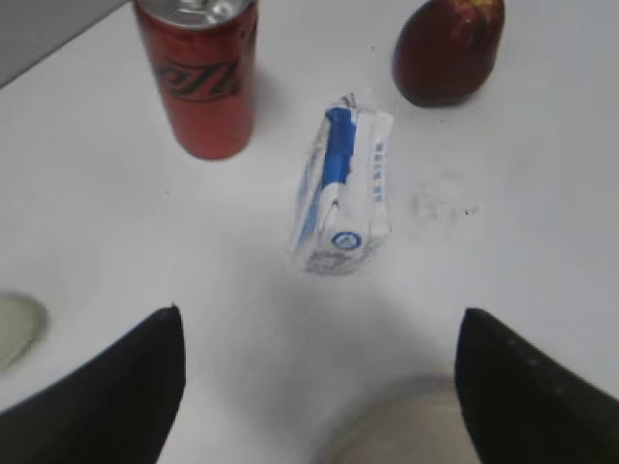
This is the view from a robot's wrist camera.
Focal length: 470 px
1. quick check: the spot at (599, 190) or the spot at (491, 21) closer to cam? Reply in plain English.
The spot at (491, 21), I think.
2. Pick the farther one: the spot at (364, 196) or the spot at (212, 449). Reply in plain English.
The spot at (212, 449) is further.
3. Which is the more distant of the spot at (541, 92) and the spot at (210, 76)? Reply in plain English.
It would be the spot at (541, 92).
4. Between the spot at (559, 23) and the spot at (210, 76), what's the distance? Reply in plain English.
Around 35.1 cm.
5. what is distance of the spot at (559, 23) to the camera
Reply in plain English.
I'd say 44.1 cm.
